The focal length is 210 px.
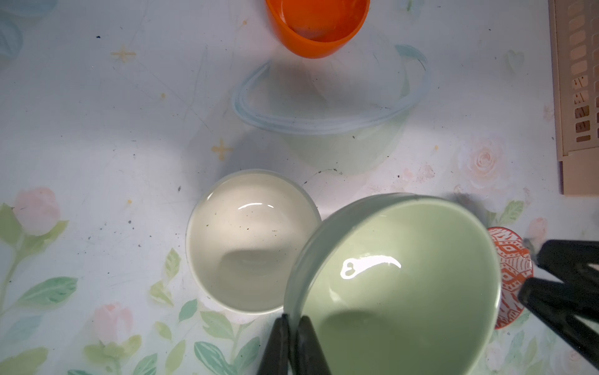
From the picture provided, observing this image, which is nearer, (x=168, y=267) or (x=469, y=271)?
(x=469, y=271)

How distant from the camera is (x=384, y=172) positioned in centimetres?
28.6

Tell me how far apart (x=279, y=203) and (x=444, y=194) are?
0.252 meters

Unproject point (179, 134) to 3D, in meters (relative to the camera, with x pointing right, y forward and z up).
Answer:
(-0.127, 0.235, 0.068)

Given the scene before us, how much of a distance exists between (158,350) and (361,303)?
0.771 feet

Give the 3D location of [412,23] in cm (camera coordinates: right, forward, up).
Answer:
(16.5, 29.0, 22.8)

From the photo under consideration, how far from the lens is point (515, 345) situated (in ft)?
1.123

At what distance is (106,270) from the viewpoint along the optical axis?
0.225 meters

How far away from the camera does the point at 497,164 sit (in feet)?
1.068

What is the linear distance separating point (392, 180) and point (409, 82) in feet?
0.426

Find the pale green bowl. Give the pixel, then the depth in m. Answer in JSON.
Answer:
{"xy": [396, 286], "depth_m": 0.148}

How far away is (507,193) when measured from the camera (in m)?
0.330

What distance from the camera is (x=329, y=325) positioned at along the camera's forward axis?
14.6 centimetres

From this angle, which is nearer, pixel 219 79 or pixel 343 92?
pixel 219 79

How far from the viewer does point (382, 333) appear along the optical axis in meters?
0.146

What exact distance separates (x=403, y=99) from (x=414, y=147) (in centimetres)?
6.4

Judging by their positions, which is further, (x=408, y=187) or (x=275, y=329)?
(x=408, y=187)

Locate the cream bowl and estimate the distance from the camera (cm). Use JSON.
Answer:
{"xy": [250, 240], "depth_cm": 23.2}

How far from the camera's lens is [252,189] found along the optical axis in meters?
0.207
